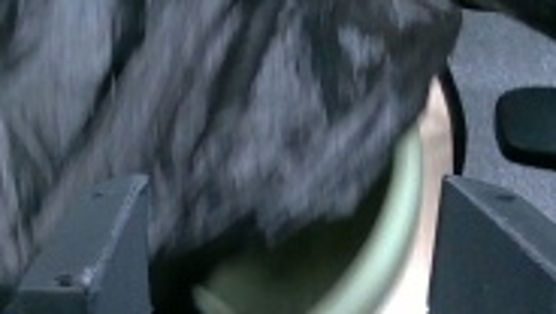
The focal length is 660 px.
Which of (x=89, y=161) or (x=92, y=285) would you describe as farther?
(x=89, y=161)

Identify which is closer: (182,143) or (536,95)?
(182,143)

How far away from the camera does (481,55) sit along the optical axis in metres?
1.652

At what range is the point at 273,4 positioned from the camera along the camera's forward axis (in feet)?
0.663

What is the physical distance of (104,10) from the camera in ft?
0.660

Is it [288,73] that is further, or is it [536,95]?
[536,95]

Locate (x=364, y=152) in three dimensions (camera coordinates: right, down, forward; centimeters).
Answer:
(2.4, -0.1, 18.8)

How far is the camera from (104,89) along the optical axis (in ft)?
0.646

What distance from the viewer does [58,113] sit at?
19.8 centimetres

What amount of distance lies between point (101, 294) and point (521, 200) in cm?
5.9

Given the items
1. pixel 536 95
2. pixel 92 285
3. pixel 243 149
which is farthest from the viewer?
pixel 536 95

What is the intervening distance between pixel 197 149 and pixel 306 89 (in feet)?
0.120

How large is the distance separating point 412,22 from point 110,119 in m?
0.098

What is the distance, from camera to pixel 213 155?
7.58 inches

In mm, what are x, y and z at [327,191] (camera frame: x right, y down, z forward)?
(14, 10, 189)

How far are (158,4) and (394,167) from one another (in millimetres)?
86

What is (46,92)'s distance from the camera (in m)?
0.199

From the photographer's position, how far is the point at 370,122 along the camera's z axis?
19.1 centimetres

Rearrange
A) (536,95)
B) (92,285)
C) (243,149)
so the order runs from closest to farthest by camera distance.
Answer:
(92,285), (243,149), (536,95)

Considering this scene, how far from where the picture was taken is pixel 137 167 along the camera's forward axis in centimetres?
19.2

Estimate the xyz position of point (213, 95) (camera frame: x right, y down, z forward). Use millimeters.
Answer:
(-20, -18, 194)

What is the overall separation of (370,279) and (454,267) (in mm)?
54

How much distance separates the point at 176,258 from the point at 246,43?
0.221 ft
